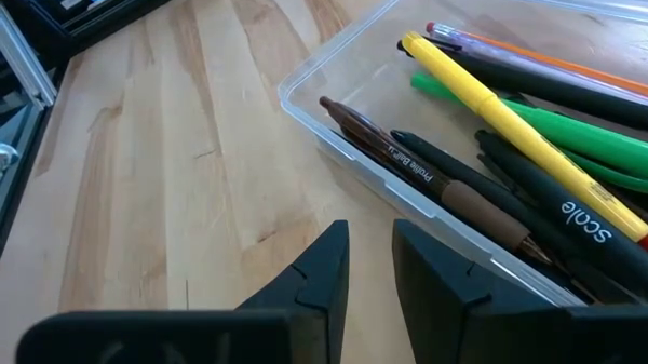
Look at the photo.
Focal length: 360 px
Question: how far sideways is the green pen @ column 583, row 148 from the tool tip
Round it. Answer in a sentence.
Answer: The left/right displacement of the green pen @ column 583, row 148 relative to the tool tip is 7 cm to the right.

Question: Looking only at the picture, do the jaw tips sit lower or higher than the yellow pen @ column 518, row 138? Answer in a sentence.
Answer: In the picture, the jaw tips appear lower than the yellow pen @ column 518, row 138.

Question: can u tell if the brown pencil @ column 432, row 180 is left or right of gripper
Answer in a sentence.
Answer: To reach the brown pencil @ column 432, row 180, the hand has to go right.

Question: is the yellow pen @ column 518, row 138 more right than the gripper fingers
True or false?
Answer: True

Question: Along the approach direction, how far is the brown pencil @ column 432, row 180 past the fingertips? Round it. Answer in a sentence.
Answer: For the fingertips to be even with the brown pencil @ column 432, row 180, the arm must advance 4 cm.

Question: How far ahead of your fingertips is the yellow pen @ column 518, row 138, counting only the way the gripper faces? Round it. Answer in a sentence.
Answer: The yellow pen @ column 518, row 138 lies ahead of the gripper tips, along the gripper axis, by 3 cm.

